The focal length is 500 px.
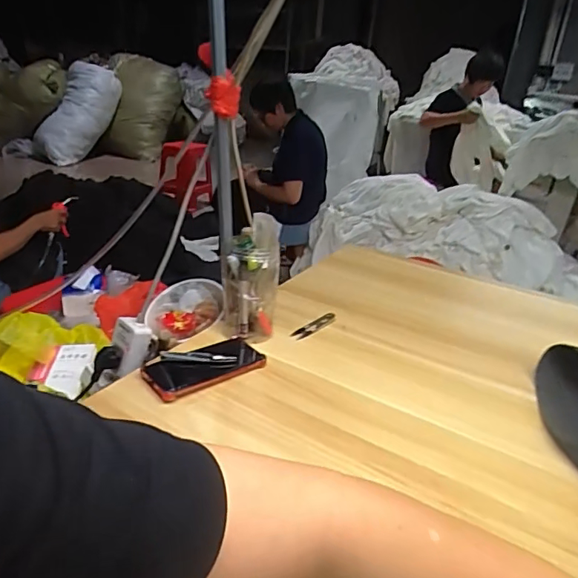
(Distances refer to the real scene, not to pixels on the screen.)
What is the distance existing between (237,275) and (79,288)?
0.545 m

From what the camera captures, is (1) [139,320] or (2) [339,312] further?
(2) [339,312]

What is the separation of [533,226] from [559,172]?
302 millimetres

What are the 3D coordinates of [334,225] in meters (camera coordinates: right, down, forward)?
(0.230, -0.326, 2.600)

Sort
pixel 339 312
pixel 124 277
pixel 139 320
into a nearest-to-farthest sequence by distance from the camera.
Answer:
pixel 139 320
pixel 339 312
pixel 124 277

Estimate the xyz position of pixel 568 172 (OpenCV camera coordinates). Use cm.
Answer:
(123.6, -51.8, 230.5)

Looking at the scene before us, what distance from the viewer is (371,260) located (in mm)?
1085

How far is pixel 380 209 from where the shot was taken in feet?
8.107

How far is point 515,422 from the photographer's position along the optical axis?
2.144 ft

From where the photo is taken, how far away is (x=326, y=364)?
0.745 meters

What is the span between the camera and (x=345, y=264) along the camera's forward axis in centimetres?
107.8

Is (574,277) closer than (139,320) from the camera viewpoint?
No

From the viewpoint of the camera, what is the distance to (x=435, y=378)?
0.739 metres

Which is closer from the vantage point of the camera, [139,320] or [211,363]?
[211,363]

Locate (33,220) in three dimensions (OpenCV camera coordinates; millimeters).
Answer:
(-846, -226, 1603)

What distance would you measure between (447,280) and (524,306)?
14.2 cm

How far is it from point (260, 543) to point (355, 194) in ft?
8.084

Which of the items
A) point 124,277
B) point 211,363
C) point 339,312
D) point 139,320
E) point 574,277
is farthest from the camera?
point 574,277

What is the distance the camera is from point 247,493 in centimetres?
23.7

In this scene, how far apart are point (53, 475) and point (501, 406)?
0.636m

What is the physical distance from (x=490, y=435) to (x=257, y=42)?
0.576m

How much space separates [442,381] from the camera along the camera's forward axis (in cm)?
73.6

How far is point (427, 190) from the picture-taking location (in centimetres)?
233.4
